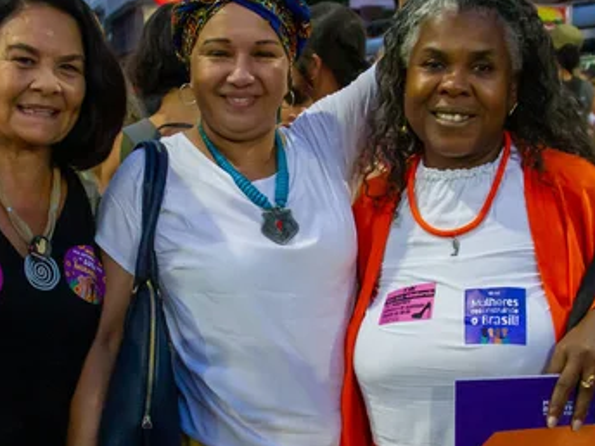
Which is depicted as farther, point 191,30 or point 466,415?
point 191,30

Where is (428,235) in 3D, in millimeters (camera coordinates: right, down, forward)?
(305, 30, 2073)

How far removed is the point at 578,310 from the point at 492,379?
34 cm

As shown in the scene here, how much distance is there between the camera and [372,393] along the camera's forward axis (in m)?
2.03

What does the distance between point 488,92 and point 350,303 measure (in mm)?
596

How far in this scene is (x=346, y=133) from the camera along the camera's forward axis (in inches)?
96.0

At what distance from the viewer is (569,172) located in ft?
6.75

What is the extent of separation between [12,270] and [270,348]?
61 cm

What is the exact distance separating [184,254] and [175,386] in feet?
1.02

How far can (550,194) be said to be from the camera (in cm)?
204

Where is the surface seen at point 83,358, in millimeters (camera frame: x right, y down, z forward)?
(-513, 326, 2071)

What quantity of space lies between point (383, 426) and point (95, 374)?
27.0 inches

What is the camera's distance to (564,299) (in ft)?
6.41

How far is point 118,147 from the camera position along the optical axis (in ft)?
13.0

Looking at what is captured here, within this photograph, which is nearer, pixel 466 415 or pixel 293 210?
pixel 466 415

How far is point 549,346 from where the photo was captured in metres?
1.91

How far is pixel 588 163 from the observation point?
2113 mm

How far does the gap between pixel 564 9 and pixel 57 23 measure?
1434 cm

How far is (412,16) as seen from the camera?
215 cm

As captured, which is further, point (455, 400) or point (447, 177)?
point (447, 177)

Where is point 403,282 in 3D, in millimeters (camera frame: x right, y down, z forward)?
(246, 139, 2053)
